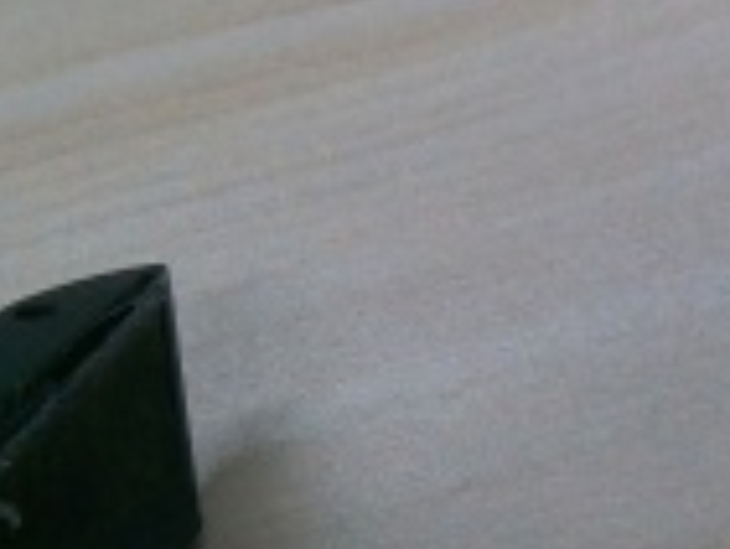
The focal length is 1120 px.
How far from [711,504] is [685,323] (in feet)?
0.058

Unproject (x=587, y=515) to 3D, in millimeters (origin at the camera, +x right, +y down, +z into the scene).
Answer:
(20, 22, 99)

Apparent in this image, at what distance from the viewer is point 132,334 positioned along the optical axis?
3.36 inches

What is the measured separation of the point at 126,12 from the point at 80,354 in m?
0.060

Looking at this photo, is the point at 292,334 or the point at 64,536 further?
the point at 292,334

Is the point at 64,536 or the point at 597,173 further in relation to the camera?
the point at 597,173

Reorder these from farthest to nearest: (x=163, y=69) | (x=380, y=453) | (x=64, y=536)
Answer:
(x=163, y=69)
(x=380, y=453)
(x=64, y=536)

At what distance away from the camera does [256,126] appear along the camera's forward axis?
0.123 m

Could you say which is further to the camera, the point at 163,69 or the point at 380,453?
the point at 163,69

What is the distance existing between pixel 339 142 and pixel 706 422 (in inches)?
1.88

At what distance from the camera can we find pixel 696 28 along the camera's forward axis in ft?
0.383

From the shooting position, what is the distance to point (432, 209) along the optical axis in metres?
0.115

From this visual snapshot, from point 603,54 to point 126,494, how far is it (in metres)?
0.066

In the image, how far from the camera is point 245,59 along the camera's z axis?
0.415 ft

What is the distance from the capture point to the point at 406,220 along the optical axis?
4.52 inches

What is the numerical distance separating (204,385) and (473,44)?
45 mm

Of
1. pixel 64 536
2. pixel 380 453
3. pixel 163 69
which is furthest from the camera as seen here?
pixel 163 69

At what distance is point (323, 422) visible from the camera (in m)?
0.108

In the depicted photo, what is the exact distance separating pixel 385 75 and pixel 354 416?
1.48 inches

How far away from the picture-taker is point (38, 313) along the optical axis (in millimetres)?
86

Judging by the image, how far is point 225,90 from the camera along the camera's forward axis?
0.412ft

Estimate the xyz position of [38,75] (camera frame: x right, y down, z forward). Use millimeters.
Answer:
(-34, -22, 131)

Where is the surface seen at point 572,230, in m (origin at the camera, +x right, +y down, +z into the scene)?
(0.021, -0.004, 0.110)
